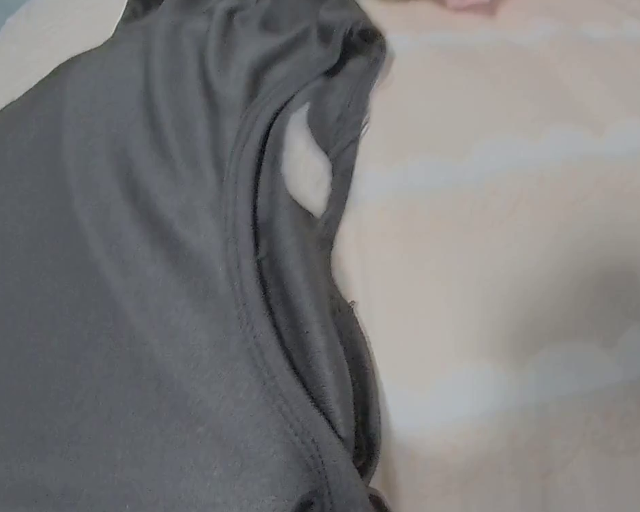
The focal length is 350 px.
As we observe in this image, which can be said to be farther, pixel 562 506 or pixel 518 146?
pixel 518 146

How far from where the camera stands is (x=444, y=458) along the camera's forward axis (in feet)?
0.265

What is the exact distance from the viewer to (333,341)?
0.092 metres

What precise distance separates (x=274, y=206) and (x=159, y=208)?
5.1 centimetres

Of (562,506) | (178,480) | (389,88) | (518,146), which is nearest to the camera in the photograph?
(562,506)

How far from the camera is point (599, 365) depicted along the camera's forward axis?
8.0 cm

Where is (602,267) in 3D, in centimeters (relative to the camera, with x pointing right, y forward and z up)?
(8.7, 9.1, -0.1)

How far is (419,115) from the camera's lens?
0.135 m

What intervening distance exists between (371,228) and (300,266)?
0.030 meters

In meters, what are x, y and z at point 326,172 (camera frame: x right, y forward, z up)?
(0.002, 0.132, 0.031)

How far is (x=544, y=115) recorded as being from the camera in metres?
0.121

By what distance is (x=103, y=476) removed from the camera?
94mm

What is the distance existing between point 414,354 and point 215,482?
0.069m

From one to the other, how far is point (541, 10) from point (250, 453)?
24.5 centimetres

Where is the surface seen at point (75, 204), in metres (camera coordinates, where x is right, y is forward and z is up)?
(-0.117, 0.152, 0.028)

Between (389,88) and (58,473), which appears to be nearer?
(58,473)

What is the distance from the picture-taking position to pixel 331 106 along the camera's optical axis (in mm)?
144

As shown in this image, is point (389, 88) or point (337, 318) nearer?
point (337, 318)

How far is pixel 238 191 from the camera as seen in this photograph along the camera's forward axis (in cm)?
12.3

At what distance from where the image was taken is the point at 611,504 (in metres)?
0.062

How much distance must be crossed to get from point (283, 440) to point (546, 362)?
76 mm

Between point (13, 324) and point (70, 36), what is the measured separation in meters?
0.405

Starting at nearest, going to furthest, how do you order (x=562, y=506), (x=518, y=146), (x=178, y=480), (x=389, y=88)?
(x=562, y=506) → (x=178, y=480) → (x=518, y=146) → (x=389, y=88)
